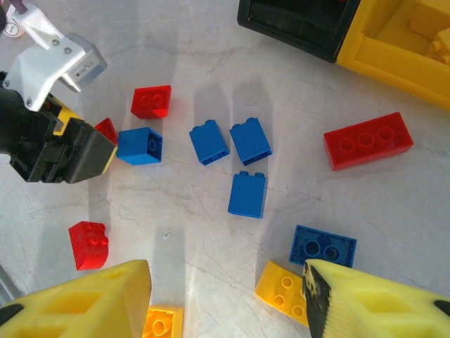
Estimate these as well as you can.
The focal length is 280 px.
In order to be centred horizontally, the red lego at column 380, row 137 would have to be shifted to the left.
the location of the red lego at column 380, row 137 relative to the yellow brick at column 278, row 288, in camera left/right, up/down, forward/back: 3.5 in right, 5.0 in up and 0.2 in forward
